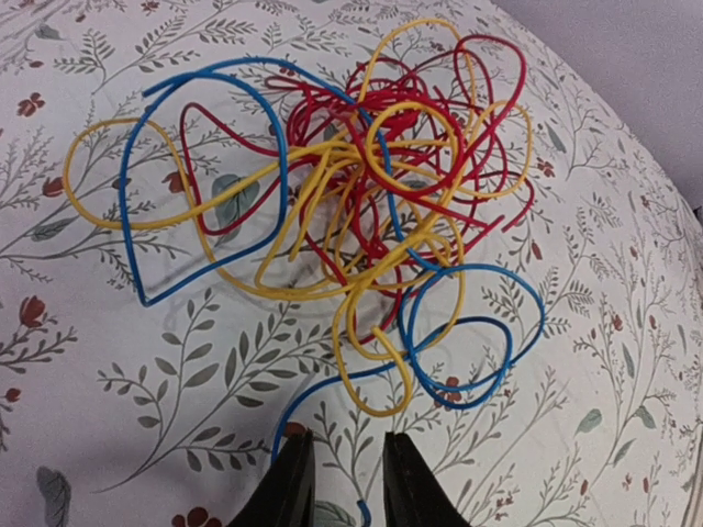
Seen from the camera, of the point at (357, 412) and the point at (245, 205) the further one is the point at (245, 205).
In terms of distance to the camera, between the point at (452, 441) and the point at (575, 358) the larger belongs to the point at (575, 358).
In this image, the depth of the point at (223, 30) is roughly 19cm.
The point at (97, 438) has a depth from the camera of 9cm.
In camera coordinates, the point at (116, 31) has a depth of 17cm.
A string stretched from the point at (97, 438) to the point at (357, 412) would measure 9cm.
